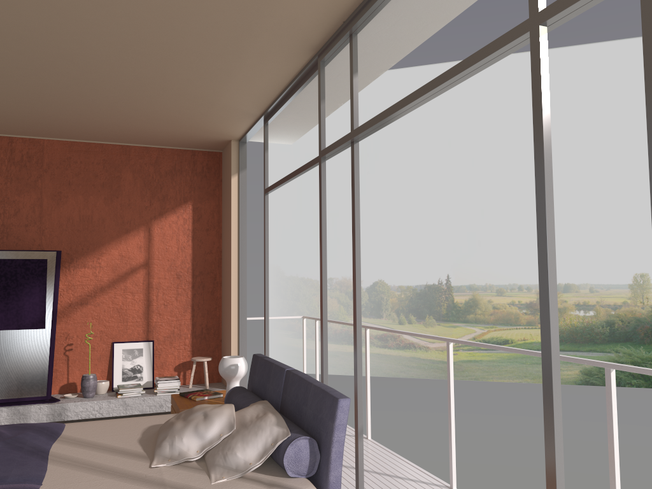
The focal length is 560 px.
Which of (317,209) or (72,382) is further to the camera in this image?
(317,209)

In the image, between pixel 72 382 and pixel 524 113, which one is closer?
pixel 72 382

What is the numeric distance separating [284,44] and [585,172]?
19731mm

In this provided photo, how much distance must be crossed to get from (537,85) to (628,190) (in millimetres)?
21170

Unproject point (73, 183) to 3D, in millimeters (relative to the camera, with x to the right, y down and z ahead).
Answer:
(-2904, -699, 6494)

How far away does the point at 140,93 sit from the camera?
4973 millimetres

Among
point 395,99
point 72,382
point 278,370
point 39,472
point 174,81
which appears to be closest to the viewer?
point 39,472

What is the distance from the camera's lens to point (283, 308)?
24.5m

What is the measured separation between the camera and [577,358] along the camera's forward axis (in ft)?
9.21

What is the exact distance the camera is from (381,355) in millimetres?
22996

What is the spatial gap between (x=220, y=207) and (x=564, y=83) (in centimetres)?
1856

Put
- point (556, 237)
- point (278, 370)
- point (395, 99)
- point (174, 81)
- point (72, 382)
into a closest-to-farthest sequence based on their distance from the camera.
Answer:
1. point (278, 370)
2. point (174, 81)
3. point (72, 382)
4. point (556, 237)
5. point (395, 99)

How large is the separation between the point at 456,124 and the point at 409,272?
20.4 ft

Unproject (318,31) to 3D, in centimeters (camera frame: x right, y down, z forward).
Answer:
(-5, -143, 379)

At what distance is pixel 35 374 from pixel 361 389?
3965 mm

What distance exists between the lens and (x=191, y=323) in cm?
686

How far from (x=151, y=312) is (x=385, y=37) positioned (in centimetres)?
436

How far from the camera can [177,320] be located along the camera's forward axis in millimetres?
6808

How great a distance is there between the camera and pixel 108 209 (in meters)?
6.61

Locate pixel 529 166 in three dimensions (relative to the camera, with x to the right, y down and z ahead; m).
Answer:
(7.79, -2.99, 21.63)

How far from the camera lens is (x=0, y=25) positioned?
12.0 feet

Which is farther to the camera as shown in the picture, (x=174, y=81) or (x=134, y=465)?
(x=174, y=81)

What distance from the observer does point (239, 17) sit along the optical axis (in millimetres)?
3580
